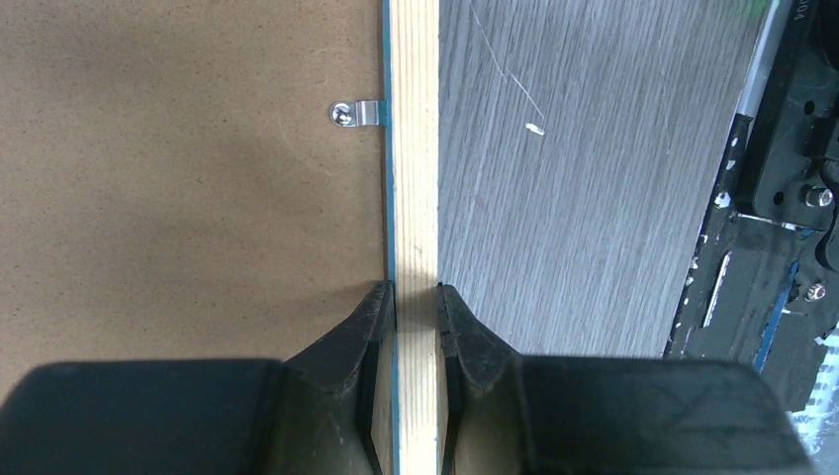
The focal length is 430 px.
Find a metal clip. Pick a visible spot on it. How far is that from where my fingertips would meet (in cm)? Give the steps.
Where the fingertips would meet: at (412, 291), depth ≈ 14.9 cm
Metal clip: at (362, 113), depth ≈ 13.6 cm
Forward = object depth - fingertip depth = 13.6 - 14.9 = -1.3 cm
Right of the fingertips ≈ -1.6 cm
Down from the fingertips ≈ -5.8 cm
Distance = sqrt(forward^2 + right^2 + down^2) = sqrt((-1.3)^2 + (-1.6)^2 + (-5.8)^2) = 6.2 cm
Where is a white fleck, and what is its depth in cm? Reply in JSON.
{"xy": [723, 198], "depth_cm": 19.5}
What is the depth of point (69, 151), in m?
0.117
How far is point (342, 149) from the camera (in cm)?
13.7
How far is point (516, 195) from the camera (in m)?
0.167
